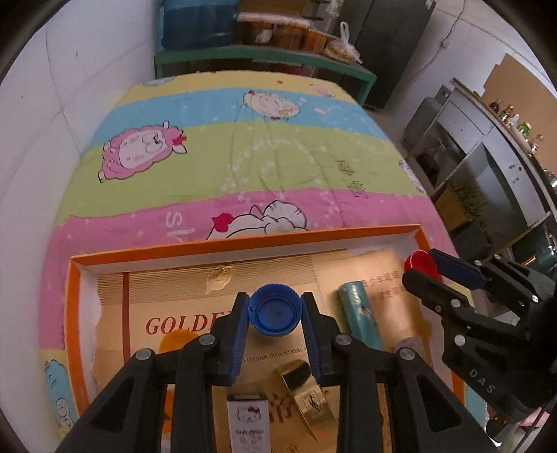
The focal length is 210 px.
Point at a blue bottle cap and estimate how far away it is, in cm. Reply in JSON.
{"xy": [275, 312], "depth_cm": 12.0}
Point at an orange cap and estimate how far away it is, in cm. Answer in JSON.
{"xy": [175, 343], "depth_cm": 11.1}
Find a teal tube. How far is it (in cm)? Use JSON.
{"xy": [360, 319], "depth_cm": 13.9}
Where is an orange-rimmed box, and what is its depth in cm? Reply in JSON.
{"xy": [243, 244], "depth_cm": 13.8}
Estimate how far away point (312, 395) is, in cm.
10.3
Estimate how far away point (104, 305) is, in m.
0.119
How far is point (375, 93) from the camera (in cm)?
144.3
